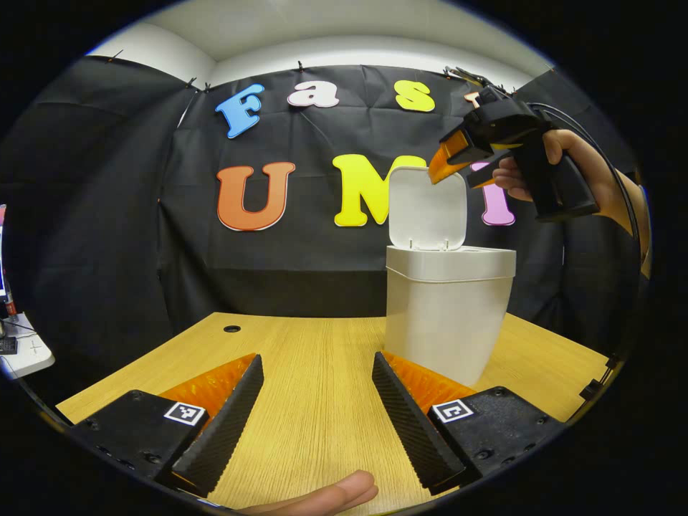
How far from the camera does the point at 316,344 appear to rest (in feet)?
1.674

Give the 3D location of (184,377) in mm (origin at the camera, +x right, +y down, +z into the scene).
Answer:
(-288, 252, 291)

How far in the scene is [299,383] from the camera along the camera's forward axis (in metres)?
0.340

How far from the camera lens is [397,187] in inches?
16.66

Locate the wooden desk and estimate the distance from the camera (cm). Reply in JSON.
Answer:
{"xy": [308, 373], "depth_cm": 37.8}

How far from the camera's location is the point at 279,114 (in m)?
0.730

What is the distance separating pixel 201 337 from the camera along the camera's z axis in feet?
1.570

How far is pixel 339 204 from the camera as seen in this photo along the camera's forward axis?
730mm

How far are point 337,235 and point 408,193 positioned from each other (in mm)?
340

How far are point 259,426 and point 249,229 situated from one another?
2.158 feet

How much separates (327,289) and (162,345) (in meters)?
0.521

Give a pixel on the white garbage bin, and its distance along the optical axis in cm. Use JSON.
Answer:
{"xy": [446, 315], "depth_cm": 27.6}

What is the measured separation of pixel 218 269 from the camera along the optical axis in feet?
2.308

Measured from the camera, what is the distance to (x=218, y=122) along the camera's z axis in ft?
2.317

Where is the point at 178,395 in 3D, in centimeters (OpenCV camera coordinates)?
(-7.5, 7.3, 6.7)

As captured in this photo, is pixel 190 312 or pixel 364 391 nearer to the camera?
pixel 364 391

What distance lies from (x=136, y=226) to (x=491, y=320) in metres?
1.022

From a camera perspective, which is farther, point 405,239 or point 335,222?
point 335,222

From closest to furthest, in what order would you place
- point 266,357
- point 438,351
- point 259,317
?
point 438,351
point 266,357
point 259,317
